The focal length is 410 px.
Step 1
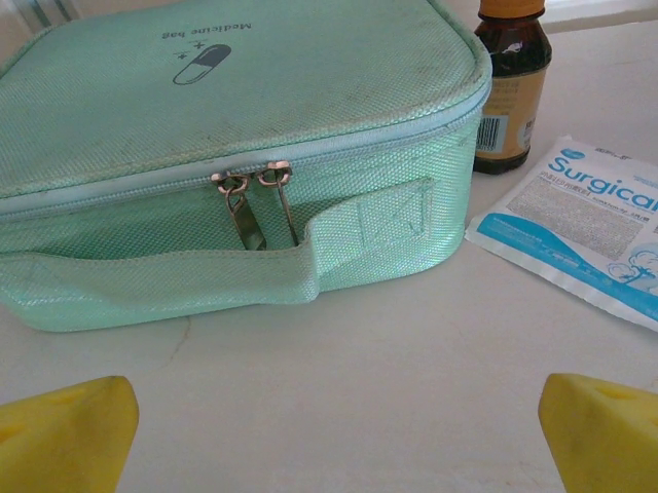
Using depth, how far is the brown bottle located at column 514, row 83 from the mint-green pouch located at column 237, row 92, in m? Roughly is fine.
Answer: 0.13
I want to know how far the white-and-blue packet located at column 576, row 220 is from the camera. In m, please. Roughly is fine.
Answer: 0.20
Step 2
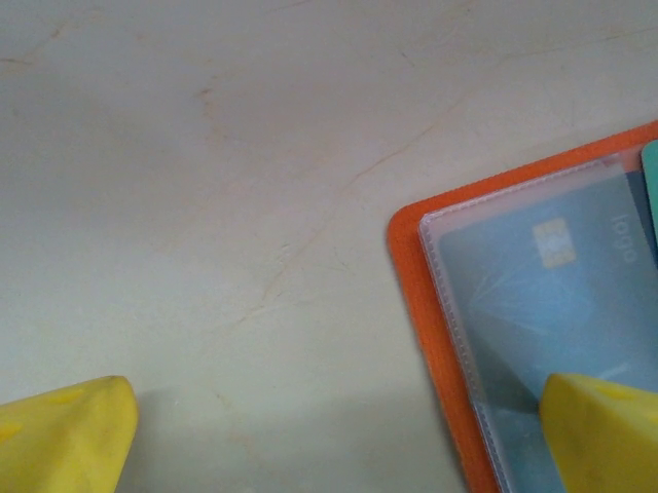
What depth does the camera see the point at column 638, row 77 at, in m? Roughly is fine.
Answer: 0.10
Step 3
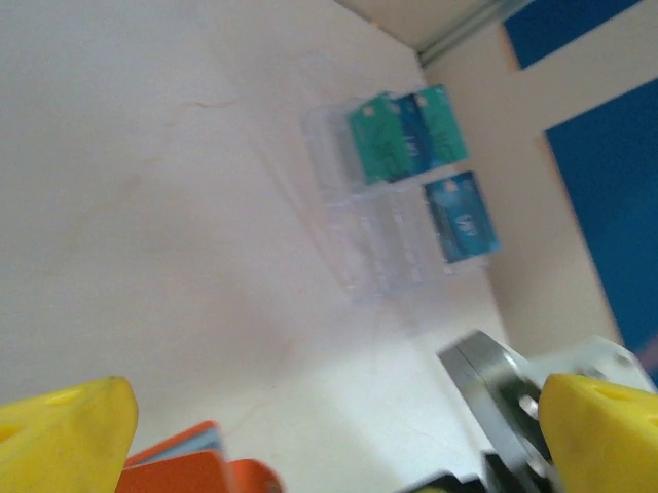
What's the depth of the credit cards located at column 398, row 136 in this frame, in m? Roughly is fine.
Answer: 0.40
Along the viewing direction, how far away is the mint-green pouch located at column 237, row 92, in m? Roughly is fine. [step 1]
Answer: 0.17
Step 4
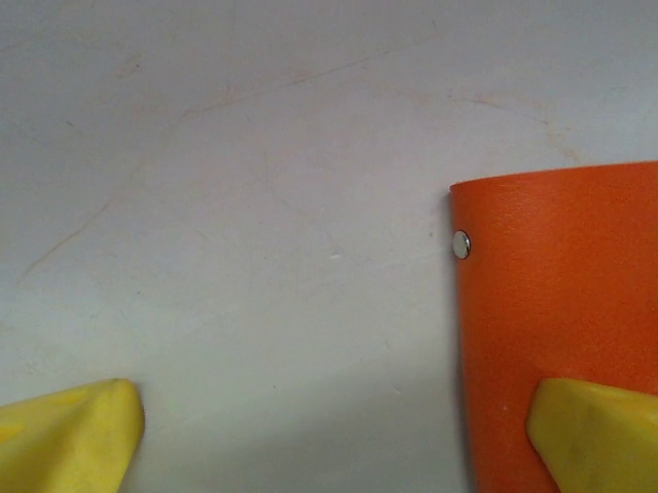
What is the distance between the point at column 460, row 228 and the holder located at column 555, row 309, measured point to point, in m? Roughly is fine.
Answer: 0.03
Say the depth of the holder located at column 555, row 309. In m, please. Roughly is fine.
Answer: 0.09
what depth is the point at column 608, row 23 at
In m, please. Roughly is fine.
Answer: 0.10
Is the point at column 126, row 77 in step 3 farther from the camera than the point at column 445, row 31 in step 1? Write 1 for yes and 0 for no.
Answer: 1
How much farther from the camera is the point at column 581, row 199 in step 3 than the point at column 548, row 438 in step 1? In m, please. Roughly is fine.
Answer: 0.52
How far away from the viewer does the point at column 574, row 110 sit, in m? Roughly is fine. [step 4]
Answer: 0.10
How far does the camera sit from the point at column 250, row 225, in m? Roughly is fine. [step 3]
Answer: 0.33
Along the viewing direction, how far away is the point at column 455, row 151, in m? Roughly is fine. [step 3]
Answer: 0.41
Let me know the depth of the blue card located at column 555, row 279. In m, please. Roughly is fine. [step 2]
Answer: 0.10
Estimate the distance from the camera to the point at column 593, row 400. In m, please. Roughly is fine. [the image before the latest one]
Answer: 0.07
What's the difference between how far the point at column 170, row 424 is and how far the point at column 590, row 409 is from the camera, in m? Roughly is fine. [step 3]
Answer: 0.17
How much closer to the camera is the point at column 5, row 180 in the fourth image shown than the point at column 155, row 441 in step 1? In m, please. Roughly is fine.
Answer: 0.07
